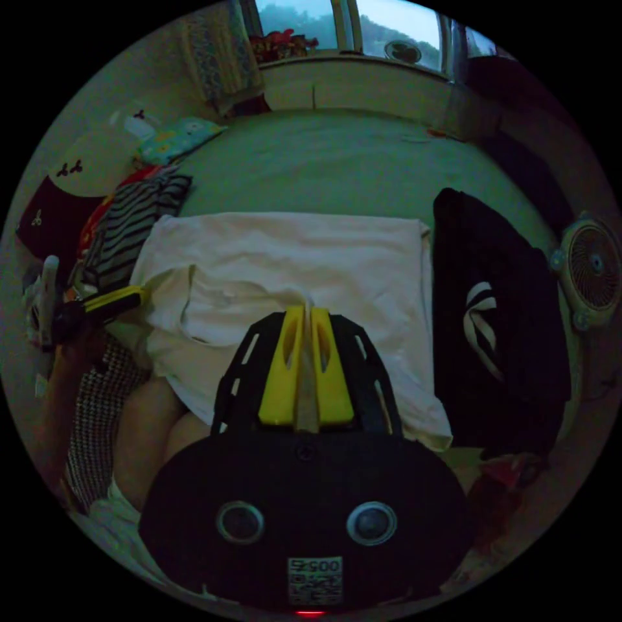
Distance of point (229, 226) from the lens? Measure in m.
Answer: 0.283 meters
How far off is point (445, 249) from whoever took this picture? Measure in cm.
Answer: 20.8 centimeters
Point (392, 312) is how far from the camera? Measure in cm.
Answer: 20.0 centimeters
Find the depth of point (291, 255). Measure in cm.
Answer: 24.8 centimeters
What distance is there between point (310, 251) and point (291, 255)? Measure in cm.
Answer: 2.7 centimeters
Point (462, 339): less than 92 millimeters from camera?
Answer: no
